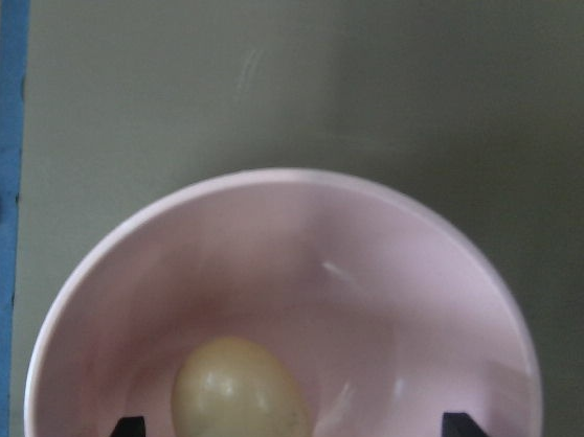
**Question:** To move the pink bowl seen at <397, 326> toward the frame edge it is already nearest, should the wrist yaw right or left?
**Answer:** Left.

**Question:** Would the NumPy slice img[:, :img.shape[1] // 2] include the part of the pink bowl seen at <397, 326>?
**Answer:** No.

